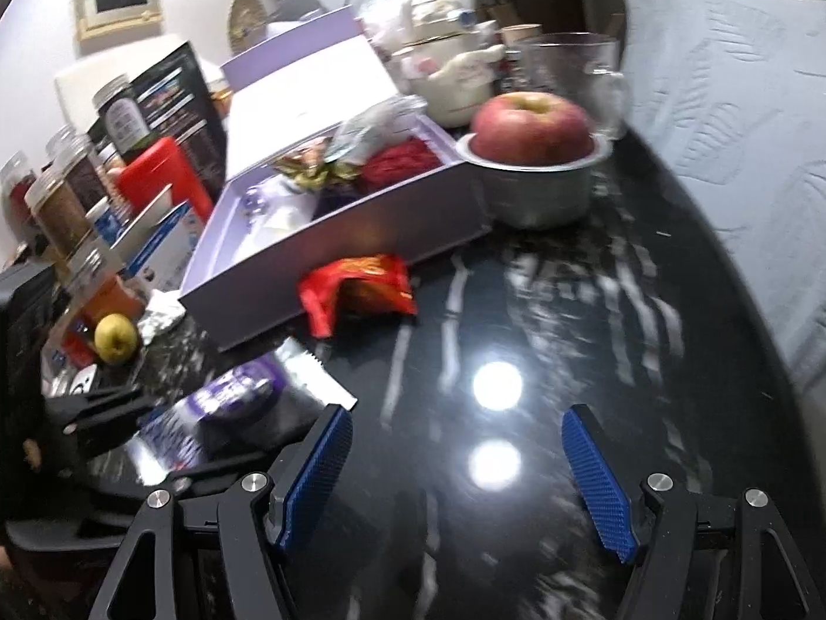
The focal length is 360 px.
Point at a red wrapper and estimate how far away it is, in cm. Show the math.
Pixel: (358, 284)
Edge pixels: (303, 306), (407, 278)
Apparent span = sqrt((407 - 303)^2 + (306 - 278)^2) = 108 px
Physical span ≈ 6.4 cm
Depth = focal length * physical span / apparent span = 360 * 6.4 / 108 = 21.3 cm
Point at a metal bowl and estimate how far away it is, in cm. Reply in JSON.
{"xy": [524, 196], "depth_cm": 20.3}
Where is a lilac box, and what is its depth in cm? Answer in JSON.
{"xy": [417, 218], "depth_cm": 22.3}
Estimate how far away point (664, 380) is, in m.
0.149
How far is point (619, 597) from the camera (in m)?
0.094
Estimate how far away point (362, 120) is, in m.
0.251
